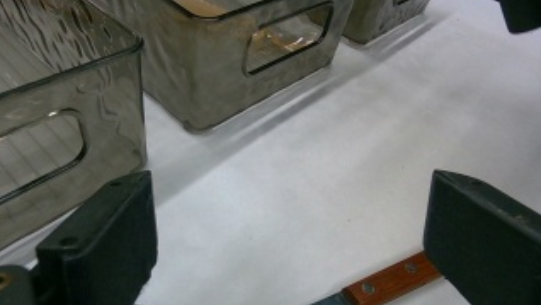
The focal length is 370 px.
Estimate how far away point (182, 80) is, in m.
0.206
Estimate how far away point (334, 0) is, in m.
0.245
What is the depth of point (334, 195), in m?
0.216
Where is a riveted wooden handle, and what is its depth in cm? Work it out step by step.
Position in the image: (414, 271)
Edge pixels: (385, 270), (397, 294)
Size in pixels = sqrt((397 - 385)**2 + (294 - 270)**2) = 27 px
Real size ~ 1.2 cm
Distance from the camera = focal length * real size / size in pixels = 370 * 1.2 / 27 = 16.4 cm
